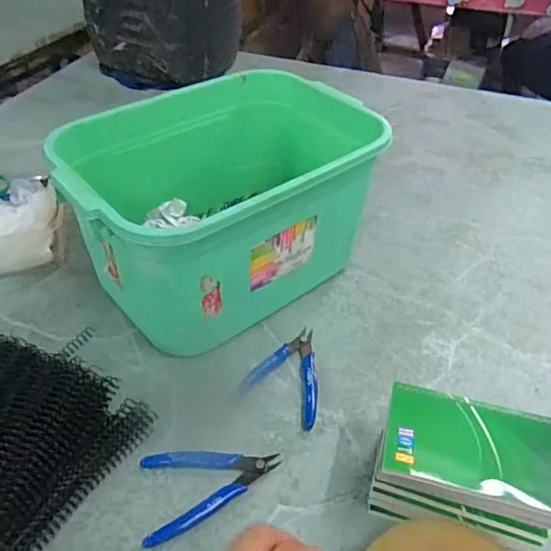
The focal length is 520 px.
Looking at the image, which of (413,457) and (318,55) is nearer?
(413,457)

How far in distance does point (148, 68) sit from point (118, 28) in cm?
9.6

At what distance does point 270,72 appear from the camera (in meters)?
0.673

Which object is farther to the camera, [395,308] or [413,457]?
[395,308]

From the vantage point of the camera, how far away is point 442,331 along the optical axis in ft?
1.985

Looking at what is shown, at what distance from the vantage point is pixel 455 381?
55.4cm

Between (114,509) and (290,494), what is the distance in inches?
6.05

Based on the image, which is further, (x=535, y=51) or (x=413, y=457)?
(x=535, y=51)

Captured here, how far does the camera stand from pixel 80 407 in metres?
0.486

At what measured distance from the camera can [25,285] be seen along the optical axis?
0.667 metres

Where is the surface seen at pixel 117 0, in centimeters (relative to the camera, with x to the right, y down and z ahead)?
(-31.4, -54.6, 103.9)

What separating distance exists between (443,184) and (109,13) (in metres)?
0.747

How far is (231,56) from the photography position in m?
1.159

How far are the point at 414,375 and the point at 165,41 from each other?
2.792 ft

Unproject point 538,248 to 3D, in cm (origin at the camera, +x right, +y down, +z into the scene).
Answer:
(37.0, -3.8, 73.8)

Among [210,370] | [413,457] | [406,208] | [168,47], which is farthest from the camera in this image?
[168,47]

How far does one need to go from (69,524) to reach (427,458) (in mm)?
301

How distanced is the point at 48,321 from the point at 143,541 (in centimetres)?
29.6

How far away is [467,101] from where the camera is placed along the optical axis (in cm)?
112.2

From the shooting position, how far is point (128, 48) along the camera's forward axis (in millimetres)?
1107

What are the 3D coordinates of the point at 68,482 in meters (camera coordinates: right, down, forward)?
(-0.180, 0.181, 0.456)

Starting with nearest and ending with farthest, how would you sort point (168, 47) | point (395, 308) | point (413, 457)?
point (413, 457) < point (395, 308) < point (168, 47)

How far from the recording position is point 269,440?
49.8 centimetres
